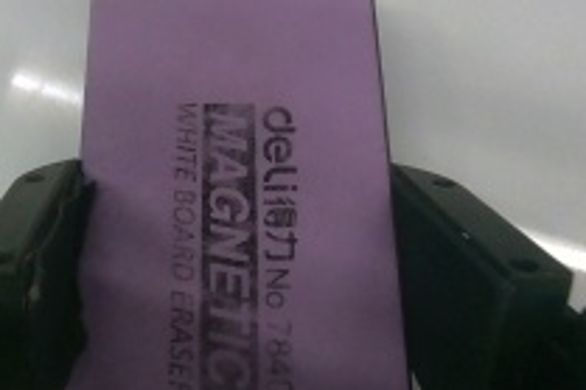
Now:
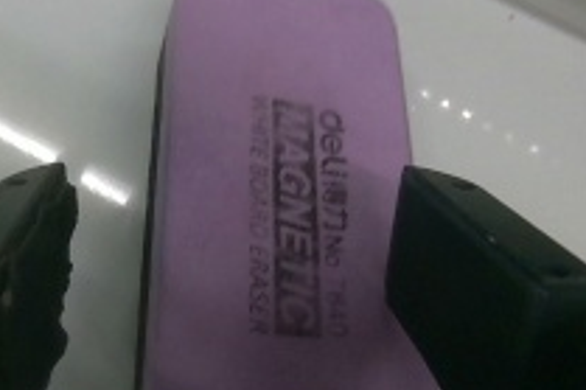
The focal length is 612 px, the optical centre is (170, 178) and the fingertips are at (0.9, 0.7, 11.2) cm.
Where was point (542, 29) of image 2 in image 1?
out of view
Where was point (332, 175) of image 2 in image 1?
[277, 190]
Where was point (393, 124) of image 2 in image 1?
[364, 111]
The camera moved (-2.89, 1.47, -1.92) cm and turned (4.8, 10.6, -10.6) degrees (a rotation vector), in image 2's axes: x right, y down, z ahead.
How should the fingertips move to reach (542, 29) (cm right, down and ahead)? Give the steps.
Same point in image 1: out of view, so can't triangulate
Depth ≈ 18.2 cm
Right of the camera ≈ 11.2 cm
Down from the camera ≈ -4.5 cm
From the fingertips = (right, down, depth) - fingertips = (11.2, -4.5, 18.2) - (0.9, 0.7, 11.2) = (10.3, -5.2, 7.0) cm
Between the fingers? no
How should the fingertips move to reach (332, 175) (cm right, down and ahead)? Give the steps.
Same point in image 1: (277, 190)
Lens distortion: small
With the camera's turn undone = (277, 190) rotated by (-4.8, -10.6, 10.6) degrees = (155, 250)
Parallax in x = 155 - 332 = -177 px
Pixels from centre = 155 - 170 = -15 px
Depth = (focal length * move right - pixels from centre * move ahead) / parallax = (612 * (-2.89) - (-15) * (-1.92)) / (-177) = (-1768.68 - 28.8) / (-177) = -1797.48 / (-177) = 10.2 cm
Right of the camera = (x - centre x) * depth / focal length = (332 - 170) * 10.2 / 612 = 2.7 cm
Down from the camera = (y - centre y) * depth / focal length = (175 - 178) * 10.2 / 612 = 0.0 cm
From the fingertips = (right, down, depth) - fingertips = (2.7, 0.0, 10.2) - (0.9, 0.7, 11.2) = (1.8, -0.7, -1.0) cm
Between the fingers? maybe
